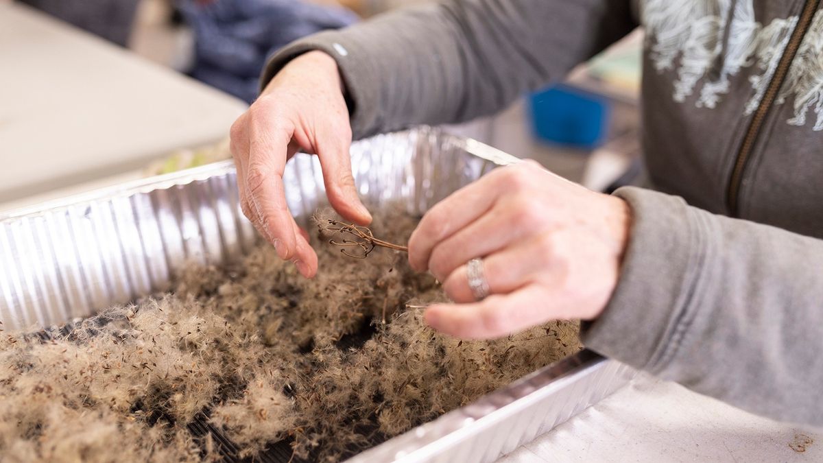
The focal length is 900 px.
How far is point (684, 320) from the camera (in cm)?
38.8
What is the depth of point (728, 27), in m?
0.567
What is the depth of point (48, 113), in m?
0.833
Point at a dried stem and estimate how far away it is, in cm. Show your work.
Pixel: (356, 239)
Edges: (317, 225), (407, 251)
Apparent span = sqrt((407 - 317)^2 + (251 - 225)^2) = 94 px
Physical span: about 5.5 cm
Depth = focal length * physical span / apparent span = 900 * 5.5 / 94 = 52.7 cm
